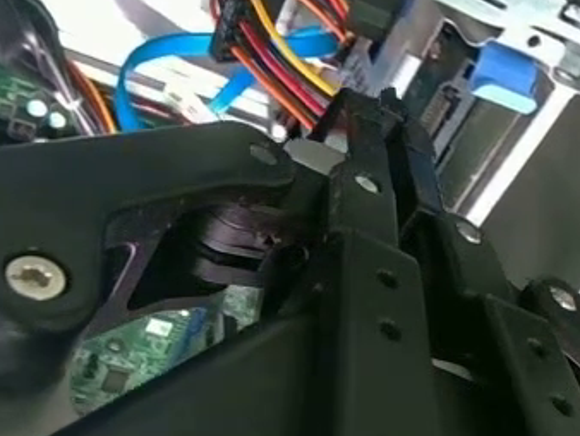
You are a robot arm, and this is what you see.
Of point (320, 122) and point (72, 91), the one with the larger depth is point (72, 91).
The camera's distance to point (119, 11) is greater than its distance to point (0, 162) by 9 inches.
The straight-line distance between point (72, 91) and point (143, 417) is 8 inches.
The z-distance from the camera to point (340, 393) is 3 inches.
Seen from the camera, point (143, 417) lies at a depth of 3 inches.
